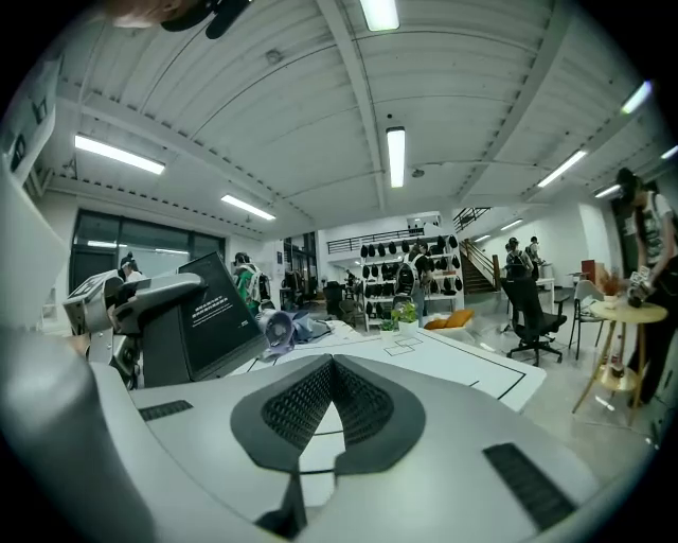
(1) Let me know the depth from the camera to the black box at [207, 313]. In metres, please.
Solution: 0.166
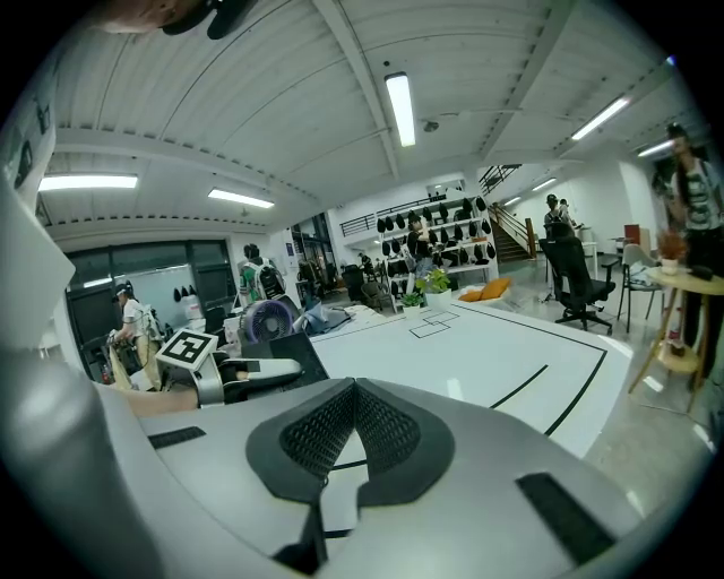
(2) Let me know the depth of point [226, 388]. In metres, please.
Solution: 0.158
